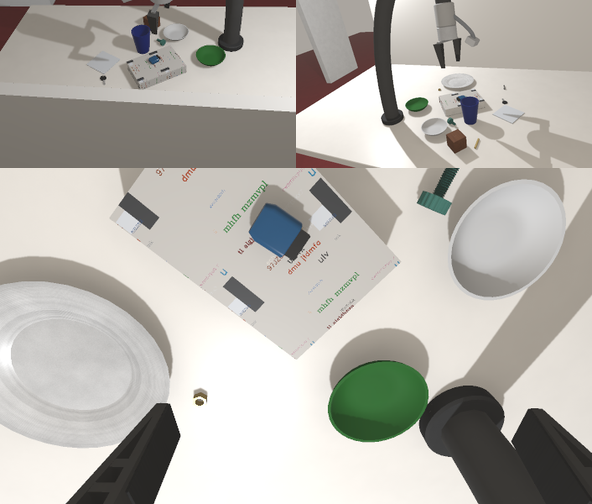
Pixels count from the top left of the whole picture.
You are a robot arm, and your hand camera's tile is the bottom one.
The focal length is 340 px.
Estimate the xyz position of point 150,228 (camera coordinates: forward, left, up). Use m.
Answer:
(0.231, 0.099, 0.074)

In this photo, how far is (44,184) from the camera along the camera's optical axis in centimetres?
24.4

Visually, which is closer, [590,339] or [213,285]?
[213,285]

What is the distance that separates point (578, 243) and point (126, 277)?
1.293ft

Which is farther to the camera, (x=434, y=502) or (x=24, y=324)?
(x=434, y=502)

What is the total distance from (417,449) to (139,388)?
0.316m

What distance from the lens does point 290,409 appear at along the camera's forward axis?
1.186 feet

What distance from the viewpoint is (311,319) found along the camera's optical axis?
27.4 cm

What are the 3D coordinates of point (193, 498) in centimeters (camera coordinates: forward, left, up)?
(41.8, 12.3, -19.5)

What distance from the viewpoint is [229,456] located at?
389 mm

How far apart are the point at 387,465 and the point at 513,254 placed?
274 mm

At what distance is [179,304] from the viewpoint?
11.64 inches

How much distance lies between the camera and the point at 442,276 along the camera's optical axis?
0.300m

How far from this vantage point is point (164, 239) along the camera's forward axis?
0.235 metres

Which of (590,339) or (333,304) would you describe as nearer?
(333,304)

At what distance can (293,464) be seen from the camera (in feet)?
1.324

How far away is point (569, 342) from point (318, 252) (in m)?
0.296
